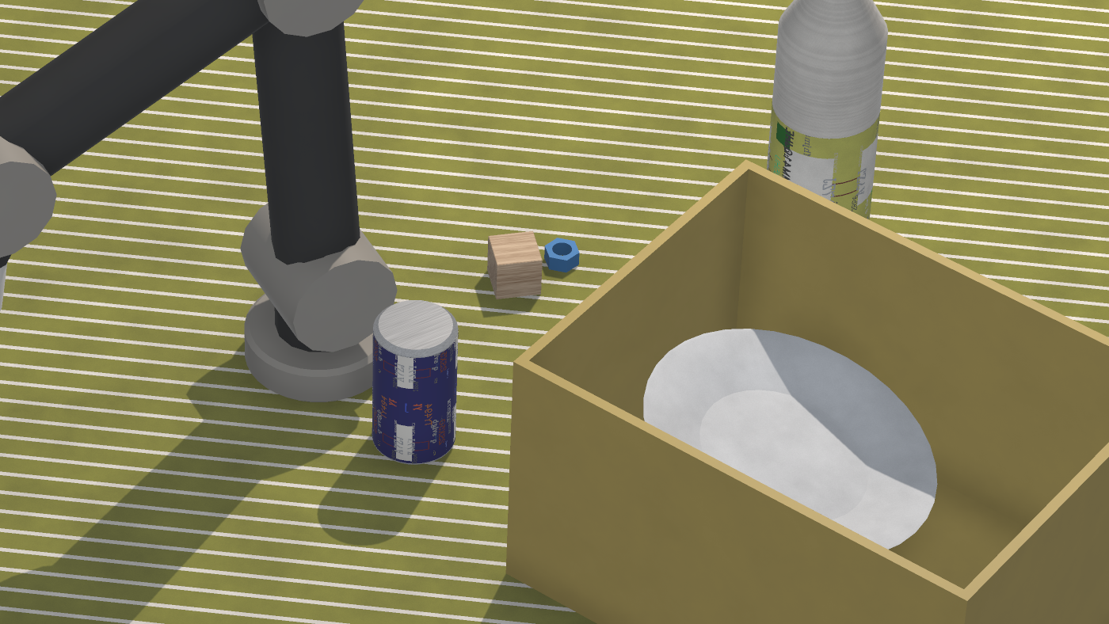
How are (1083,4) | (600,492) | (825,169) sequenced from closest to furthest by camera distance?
(600,492) → (825,169) → (1083,4)

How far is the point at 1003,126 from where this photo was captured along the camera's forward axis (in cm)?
408.1

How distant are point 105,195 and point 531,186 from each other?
357 millimetres

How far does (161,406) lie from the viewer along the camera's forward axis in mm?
3783

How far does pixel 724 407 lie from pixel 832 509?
11.9 centimetres

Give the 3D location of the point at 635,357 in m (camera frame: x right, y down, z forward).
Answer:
(0.063, 0.035, 3.661)

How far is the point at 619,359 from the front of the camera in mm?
3639

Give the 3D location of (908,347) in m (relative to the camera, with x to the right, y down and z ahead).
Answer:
(0.275, 0.027, 3.680)

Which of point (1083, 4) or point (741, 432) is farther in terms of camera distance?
point (1083, 4)

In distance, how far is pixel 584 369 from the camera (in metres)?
3.596

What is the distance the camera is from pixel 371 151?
4.029 meters

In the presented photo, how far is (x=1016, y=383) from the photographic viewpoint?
3626mm

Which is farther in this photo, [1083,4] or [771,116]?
[1083,4]

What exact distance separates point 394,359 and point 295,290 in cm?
10.8

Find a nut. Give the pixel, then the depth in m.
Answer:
(562, 249), 3.933 m

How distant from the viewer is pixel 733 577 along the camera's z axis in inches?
137.18

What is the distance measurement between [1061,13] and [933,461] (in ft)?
2.285

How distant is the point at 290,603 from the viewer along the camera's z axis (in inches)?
142.62

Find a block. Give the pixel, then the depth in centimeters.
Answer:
(514, 264), 387.1 centimeters
